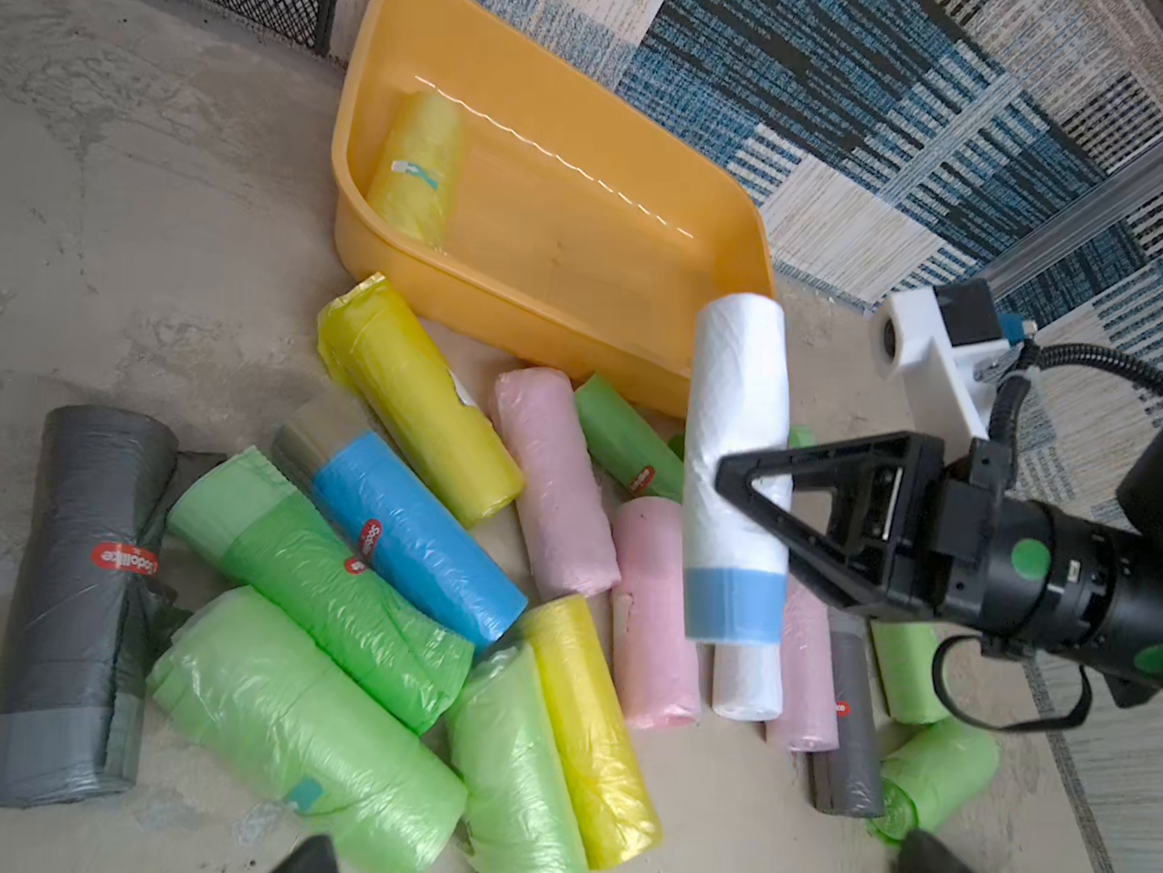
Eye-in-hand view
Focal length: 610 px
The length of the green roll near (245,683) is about 132 millimeters.
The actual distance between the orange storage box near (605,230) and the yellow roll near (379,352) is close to 278 millimeters.
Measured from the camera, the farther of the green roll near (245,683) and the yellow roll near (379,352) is the yellow roll.
